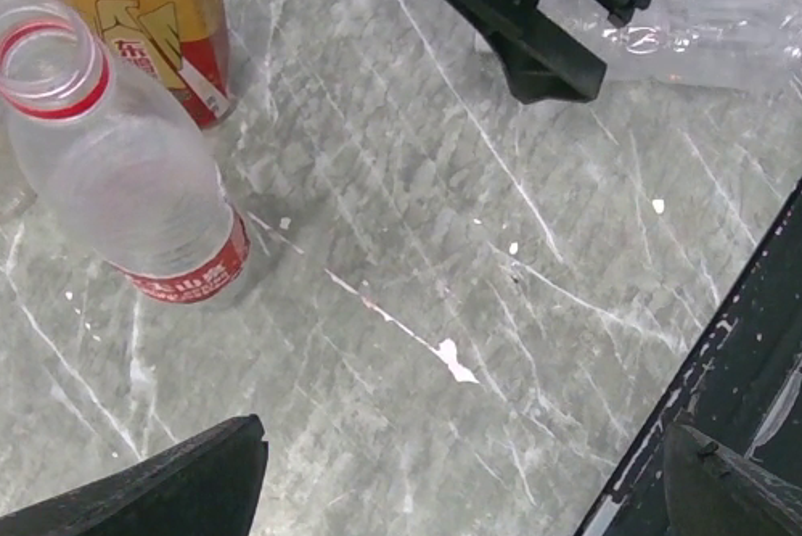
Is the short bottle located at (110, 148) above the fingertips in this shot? Yes.
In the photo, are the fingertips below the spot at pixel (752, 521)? No.
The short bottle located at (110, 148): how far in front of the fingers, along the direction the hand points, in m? Around 0.114m forward.
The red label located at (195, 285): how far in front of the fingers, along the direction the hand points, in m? Around 0.158m forward.
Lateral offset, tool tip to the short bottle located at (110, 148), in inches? Roughly 4.7in left for the short bottle located at (110, 148).
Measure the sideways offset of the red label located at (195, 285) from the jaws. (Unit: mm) It's 140mm left.
